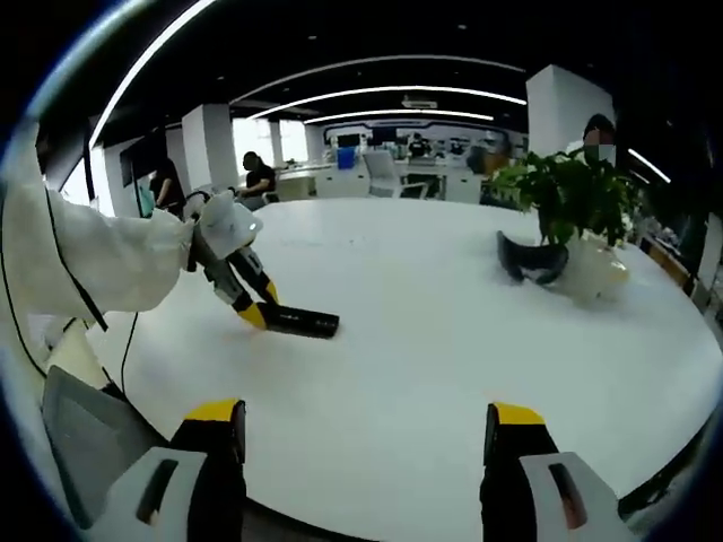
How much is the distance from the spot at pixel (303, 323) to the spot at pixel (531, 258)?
Around 47.4 cm.

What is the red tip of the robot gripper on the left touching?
The tip of that gripper is yellow, not red, and it is at a dark, elongated object on the table.

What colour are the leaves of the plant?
Green

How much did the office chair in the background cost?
I can't tell from the photo what the chair cost.

